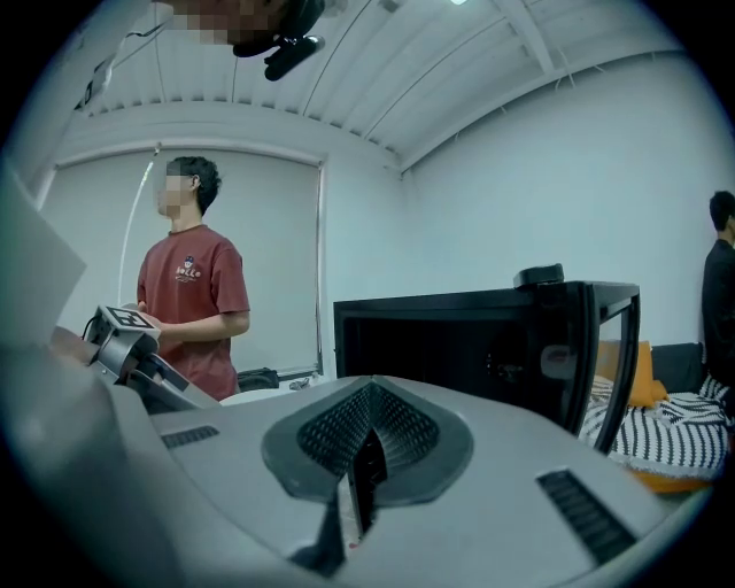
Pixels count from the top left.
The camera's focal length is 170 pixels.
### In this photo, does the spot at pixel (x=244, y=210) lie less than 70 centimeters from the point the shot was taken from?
no

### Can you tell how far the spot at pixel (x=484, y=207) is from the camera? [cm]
It's roughly 126.5 centimeters from the lens.

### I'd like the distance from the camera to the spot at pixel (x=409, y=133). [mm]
Maybe 1597 millimeters.

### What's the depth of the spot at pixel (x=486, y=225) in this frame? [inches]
Roughly 50.0 inches from the viewpoint.

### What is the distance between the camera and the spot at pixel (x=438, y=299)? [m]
Somewhere near 0.197 meters.

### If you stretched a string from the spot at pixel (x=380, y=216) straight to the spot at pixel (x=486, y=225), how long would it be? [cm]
104.5 centimeters

